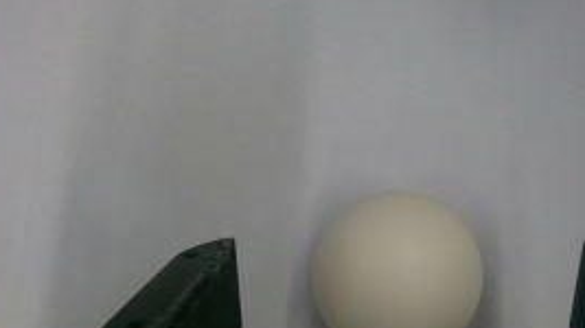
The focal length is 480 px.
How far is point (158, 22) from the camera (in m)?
0.156
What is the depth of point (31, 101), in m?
0.154
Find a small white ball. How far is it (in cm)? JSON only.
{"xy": [397, 276], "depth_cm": 10.1}
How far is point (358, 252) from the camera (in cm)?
10.3
